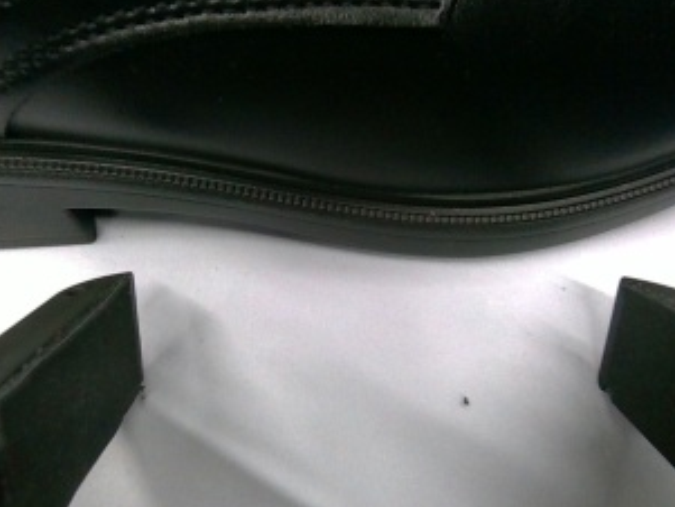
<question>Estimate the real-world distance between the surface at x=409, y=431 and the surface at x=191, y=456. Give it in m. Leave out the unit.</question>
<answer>0.045</answer>
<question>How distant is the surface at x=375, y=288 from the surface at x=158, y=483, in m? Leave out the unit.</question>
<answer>0.061</answer>
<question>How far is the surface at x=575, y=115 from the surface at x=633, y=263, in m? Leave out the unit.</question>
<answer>0.046</answer>
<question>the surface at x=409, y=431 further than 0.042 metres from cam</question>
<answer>yes</answer>
